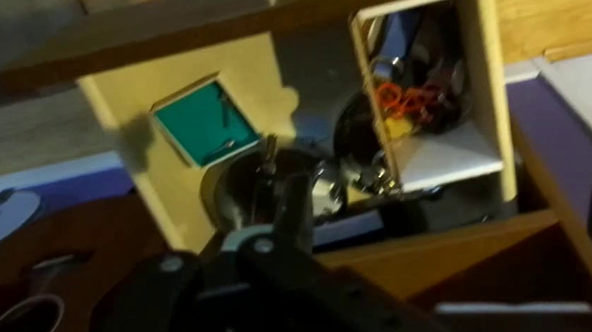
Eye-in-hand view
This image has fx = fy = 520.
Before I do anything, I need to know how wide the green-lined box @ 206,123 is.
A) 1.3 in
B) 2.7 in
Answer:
B) 2.7 in
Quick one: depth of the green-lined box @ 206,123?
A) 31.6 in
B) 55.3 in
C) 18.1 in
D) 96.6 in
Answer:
C) 18.1 in
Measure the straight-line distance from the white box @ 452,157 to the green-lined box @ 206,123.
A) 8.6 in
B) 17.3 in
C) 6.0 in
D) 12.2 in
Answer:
A) 8.6 in
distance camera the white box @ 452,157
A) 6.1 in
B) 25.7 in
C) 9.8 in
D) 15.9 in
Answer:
D) 15.9 in
